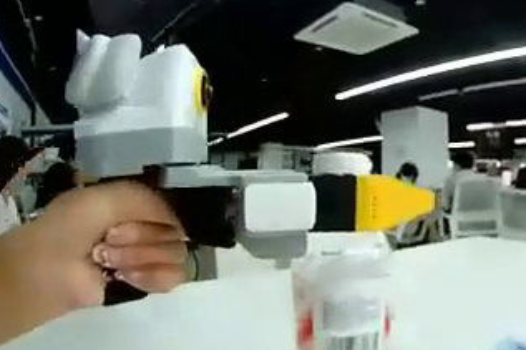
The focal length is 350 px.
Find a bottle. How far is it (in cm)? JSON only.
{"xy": [340, 276], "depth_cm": 18.3}
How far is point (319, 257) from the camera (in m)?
0.187
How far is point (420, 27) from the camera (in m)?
3.604
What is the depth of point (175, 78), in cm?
14.7
